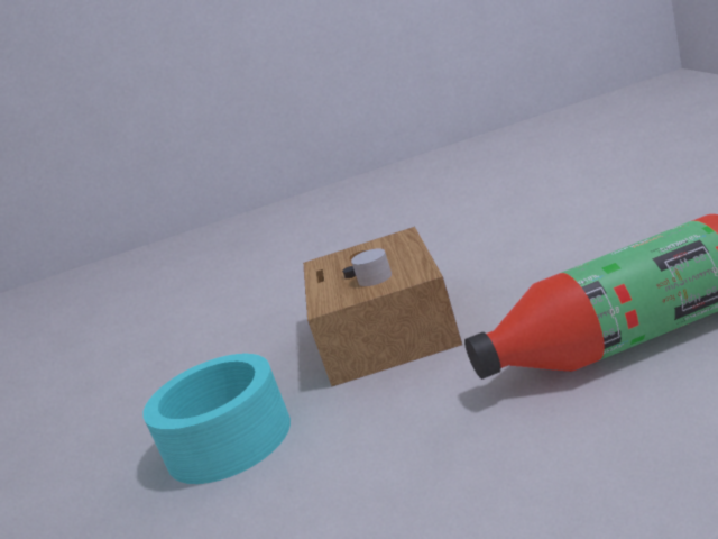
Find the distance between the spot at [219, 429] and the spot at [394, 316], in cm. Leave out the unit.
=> 16.2
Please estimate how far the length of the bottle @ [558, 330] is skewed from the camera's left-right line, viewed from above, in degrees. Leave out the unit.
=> 14
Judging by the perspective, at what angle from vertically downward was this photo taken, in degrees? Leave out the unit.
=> 70
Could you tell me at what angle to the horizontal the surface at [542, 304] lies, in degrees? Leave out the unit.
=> 36
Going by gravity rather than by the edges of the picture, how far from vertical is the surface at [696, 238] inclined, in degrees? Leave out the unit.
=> 65
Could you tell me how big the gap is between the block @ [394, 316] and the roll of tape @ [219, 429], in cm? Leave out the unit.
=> 4.1
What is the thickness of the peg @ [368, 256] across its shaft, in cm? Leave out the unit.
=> 2.8
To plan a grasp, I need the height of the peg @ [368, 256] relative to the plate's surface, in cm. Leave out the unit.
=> 2.0
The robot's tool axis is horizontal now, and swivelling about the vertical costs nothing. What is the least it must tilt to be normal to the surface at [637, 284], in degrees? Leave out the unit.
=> 38
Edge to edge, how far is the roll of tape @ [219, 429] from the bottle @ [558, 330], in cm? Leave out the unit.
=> 14.4
